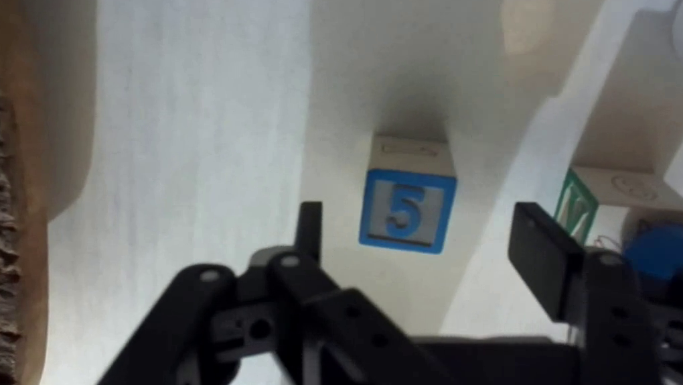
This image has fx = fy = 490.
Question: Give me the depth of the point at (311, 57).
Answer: 173 mm

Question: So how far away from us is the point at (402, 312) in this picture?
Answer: 220 mm

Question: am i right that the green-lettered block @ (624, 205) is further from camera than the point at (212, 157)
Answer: no

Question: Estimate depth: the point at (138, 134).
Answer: 194 mm

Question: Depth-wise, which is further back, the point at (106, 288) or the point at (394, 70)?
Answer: the point at (106, 288)

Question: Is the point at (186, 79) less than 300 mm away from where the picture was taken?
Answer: yes

